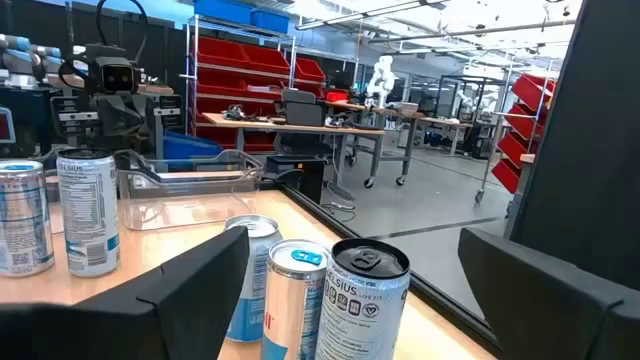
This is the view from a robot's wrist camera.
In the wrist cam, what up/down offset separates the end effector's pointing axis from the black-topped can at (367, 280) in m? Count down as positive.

0.073

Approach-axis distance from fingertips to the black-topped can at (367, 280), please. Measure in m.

0.073

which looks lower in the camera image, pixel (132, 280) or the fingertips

pixel (132, 280)

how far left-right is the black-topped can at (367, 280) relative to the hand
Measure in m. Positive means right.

0.019

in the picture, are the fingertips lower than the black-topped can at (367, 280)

no

